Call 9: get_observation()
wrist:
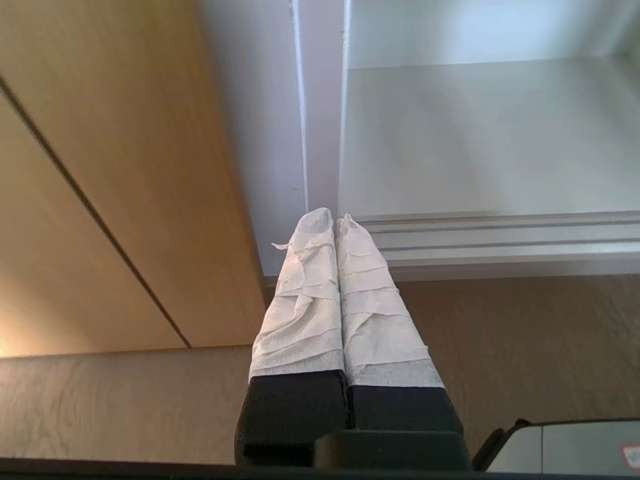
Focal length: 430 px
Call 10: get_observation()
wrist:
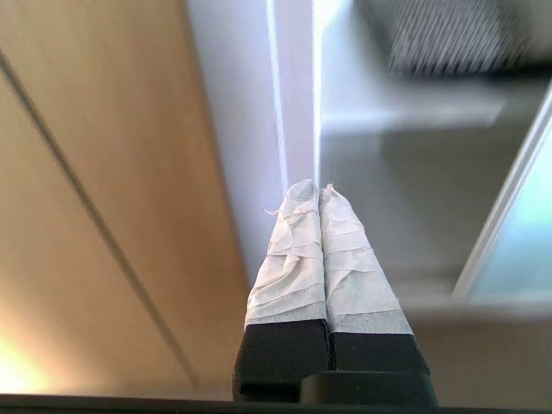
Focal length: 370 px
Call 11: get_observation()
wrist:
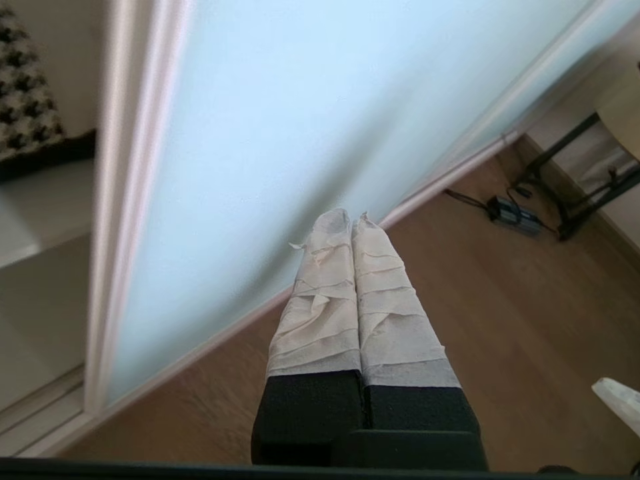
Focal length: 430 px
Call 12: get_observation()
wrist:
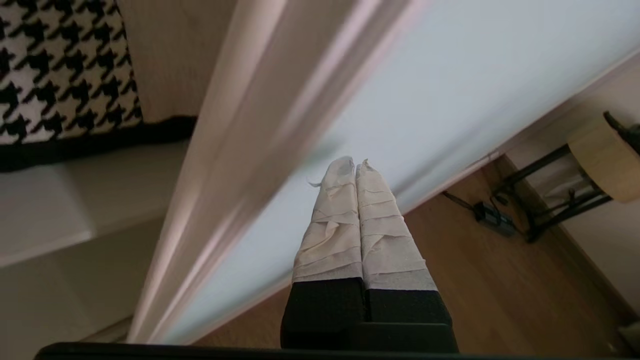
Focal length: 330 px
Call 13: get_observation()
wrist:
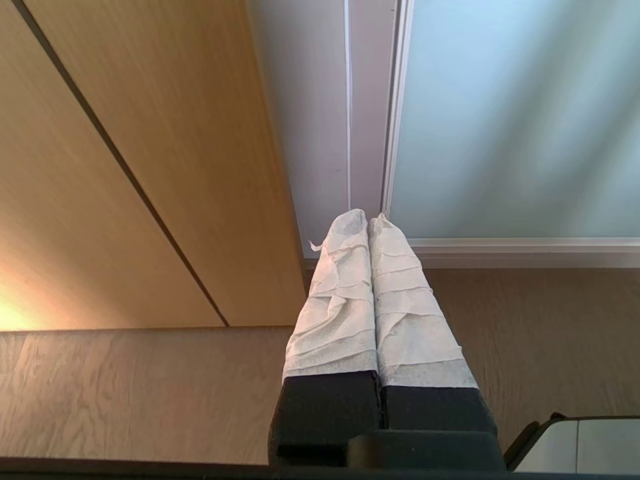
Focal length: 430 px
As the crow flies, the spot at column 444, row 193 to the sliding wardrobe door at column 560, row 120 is 19.8 cm.
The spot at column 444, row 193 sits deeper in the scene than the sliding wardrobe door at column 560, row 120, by 13.3 cm.
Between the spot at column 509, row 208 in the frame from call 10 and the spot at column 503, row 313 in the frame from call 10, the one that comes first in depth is the spot at column 509, row 208 in the frame from call 10.
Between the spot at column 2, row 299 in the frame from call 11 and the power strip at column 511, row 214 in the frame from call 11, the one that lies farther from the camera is the power strip at column 511, row 214 in the frame from call 11.
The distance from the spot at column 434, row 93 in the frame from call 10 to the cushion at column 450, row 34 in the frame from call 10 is 9.6 cm.
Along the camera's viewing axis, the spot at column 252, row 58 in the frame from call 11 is 26.9 cm out.
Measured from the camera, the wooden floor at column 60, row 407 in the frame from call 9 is 75.7 cm away.
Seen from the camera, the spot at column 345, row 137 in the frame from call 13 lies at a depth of 57.0 cm.
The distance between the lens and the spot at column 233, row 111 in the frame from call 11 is 29.9 cm.
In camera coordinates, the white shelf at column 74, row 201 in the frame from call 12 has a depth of 30.1 cm.
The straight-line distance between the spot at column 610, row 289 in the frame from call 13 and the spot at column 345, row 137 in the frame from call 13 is 65.7 cm.
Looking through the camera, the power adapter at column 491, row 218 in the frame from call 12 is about 153.2 cm away.
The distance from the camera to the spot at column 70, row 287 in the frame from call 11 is 87.0 cm.
